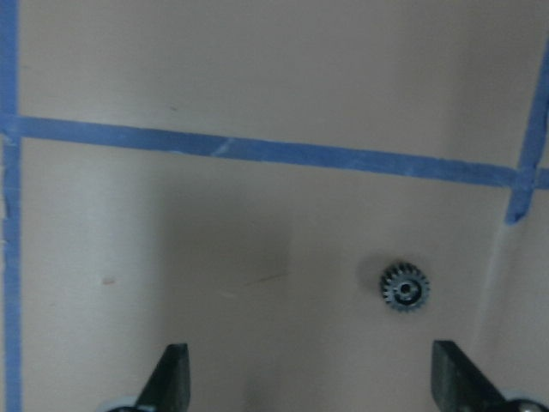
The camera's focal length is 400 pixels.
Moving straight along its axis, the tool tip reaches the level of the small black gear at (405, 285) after 3 cm.
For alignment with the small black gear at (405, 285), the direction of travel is right.
